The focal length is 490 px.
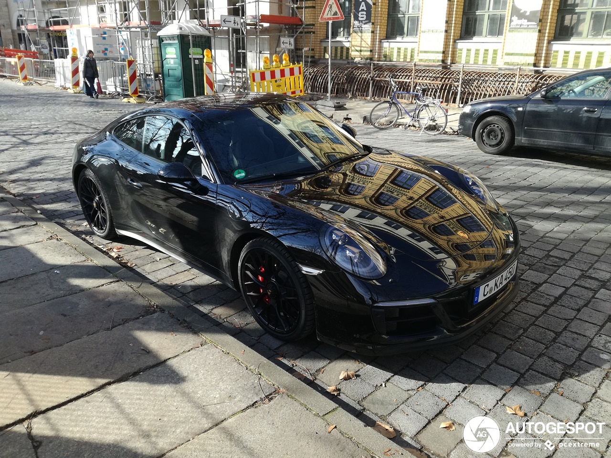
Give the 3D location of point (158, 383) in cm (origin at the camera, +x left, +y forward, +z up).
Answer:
(88, 295, -92)

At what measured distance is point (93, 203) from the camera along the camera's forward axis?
5.26 m

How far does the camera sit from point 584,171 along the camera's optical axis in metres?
7.78

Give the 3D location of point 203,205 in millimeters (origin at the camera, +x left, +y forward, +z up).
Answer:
(765, 3688, 177)

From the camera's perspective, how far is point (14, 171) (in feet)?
27.2

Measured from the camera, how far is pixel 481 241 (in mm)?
3275

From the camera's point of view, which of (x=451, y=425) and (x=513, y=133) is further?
(x=513, y=133)

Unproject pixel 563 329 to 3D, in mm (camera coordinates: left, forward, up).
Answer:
(-1821, 3490, -714)

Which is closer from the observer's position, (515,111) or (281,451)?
(281,451)

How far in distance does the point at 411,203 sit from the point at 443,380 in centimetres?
120

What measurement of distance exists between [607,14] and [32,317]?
16.1m

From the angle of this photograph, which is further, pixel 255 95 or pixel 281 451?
pixel 255 95

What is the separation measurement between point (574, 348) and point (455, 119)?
1040 cm

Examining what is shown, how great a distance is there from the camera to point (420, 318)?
2.89 m

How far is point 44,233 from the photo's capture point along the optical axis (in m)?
5.37

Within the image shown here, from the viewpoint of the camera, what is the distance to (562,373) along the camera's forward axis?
3.04 meters

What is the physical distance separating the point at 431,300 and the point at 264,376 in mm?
1093

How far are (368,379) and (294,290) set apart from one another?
72cm

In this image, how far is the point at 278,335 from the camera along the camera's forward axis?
3.41 meters

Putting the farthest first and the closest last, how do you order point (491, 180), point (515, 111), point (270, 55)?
point (270, 55) → point (515, 111) → point (491, 180)

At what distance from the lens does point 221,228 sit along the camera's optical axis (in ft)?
11.8

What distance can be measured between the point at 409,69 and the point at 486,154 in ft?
29.4

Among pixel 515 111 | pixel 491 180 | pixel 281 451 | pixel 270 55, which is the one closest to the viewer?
pixel 281 451
